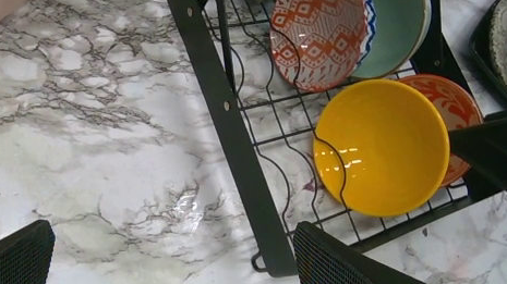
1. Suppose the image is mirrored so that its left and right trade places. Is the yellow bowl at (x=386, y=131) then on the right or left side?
left
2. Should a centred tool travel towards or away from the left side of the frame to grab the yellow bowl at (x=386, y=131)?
away from
